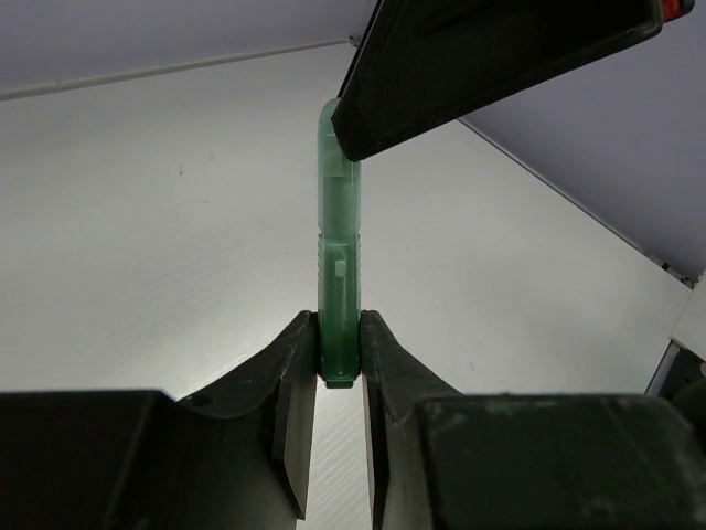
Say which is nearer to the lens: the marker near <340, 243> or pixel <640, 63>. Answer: The marker near <340, 243>
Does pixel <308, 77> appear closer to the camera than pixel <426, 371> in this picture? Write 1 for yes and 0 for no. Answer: 0
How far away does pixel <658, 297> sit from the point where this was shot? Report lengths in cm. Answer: About 55.4 cm
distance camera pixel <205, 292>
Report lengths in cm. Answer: About 38.9 cm
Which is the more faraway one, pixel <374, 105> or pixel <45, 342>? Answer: Pixel <45, 342>
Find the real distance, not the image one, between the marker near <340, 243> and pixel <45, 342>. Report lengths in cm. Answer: About 31.0 cm
